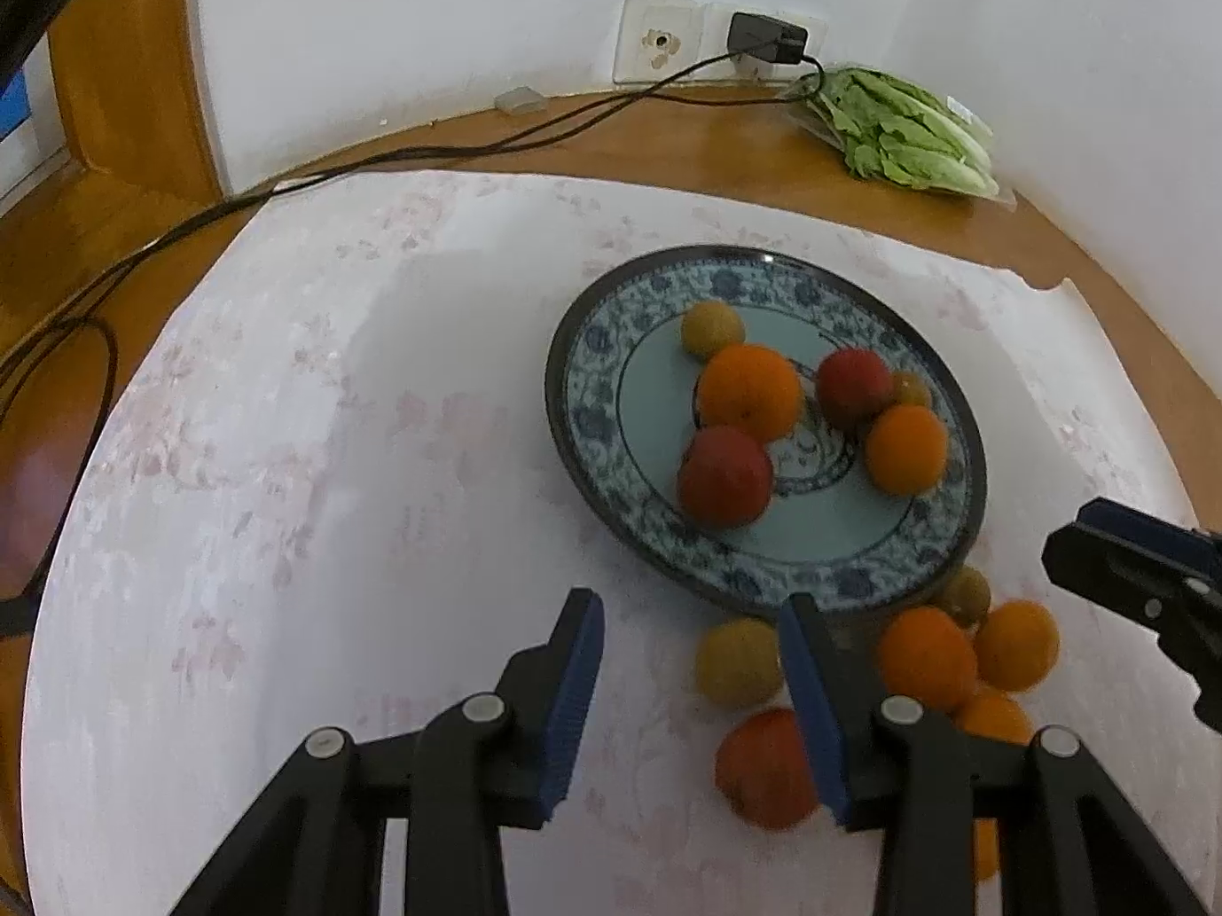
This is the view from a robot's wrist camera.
distance from the blue-patterned plate at (865, 550) to the red fruit at (726, 470) is roughly 6 cm
The span of the red fruit at (726, 470) from edge to edge is 3 cm.
For the double wall socket versus the small yellow-brown fruit at (736, 658), closer to the camera is the small yellow-brown fruit.
